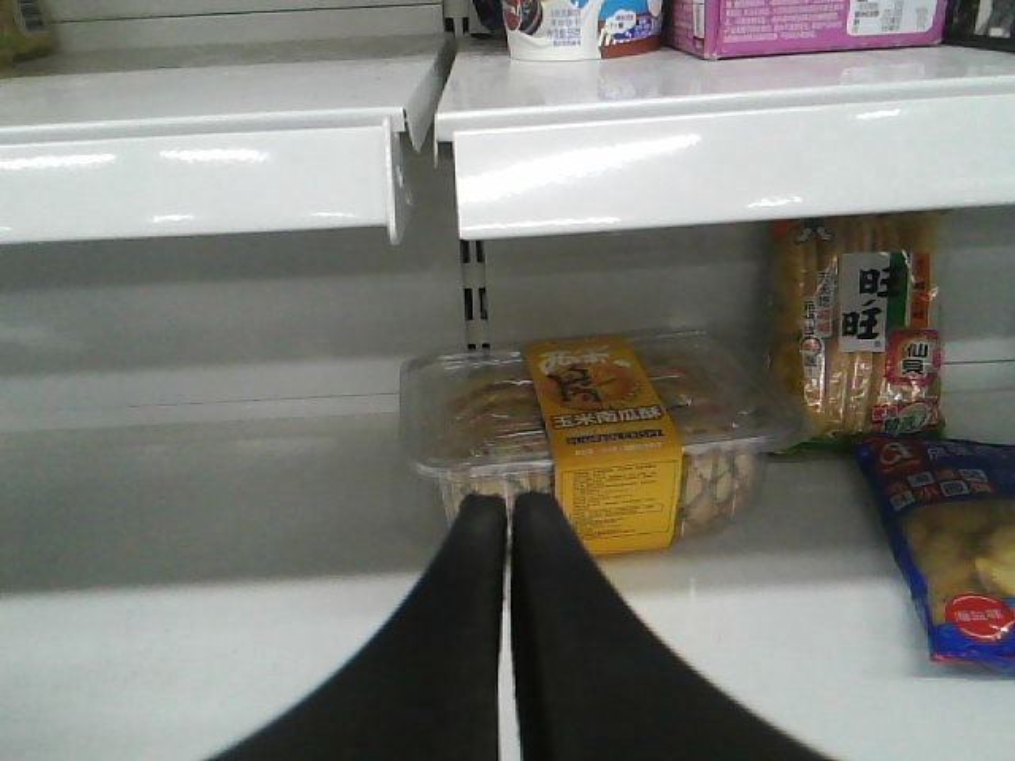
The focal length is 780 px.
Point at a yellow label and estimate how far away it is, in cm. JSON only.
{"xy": [614, 443], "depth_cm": 43.6}
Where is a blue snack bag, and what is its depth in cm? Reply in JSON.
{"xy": [942, 490], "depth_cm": 47.5}
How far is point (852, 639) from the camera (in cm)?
41.9
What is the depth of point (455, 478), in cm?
43.8
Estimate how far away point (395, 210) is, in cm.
22.8
